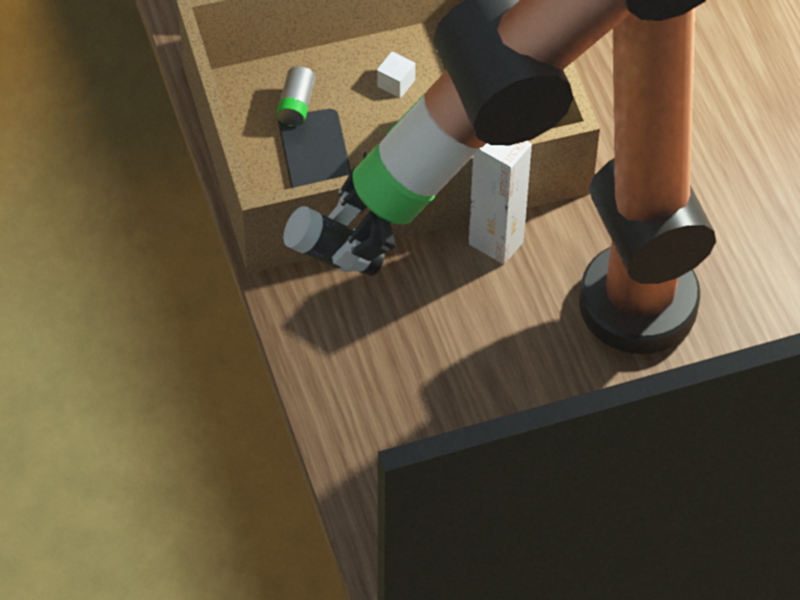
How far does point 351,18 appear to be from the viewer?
2978 millimetres

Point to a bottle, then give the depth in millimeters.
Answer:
(324, 240), 2475 millimeters

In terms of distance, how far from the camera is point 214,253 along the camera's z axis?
12.639ft

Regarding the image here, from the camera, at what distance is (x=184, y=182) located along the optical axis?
3924 mm

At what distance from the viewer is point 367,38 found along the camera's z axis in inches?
118.46

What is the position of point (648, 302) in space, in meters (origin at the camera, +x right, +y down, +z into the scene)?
(0.264, 0.003, 2.735)

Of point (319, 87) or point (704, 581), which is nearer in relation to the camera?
point (704, 581)

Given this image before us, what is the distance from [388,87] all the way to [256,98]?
15.2 cm

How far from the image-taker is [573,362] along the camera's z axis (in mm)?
2768

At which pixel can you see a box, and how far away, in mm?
[499, 199], 2745 mm

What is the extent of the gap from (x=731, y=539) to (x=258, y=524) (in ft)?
4.16

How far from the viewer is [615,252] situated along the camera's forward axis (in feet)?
8.85

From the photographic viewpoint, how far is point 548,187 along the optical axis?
285.7 centimetres

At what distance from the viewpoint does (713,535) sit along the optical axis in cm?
242.3

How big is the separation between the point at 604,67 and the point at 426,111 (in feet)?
2.11

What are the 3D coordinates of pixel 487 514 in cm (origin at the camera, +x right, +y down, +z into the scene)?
(7.6, 18.7, 223.9)

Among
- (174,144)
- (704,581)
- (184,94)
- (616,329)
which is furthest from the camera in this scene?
(174,144)

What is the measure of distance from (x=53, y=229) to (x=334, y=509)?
4.365 ft

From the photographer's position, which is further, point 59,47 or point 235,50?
point 59,47
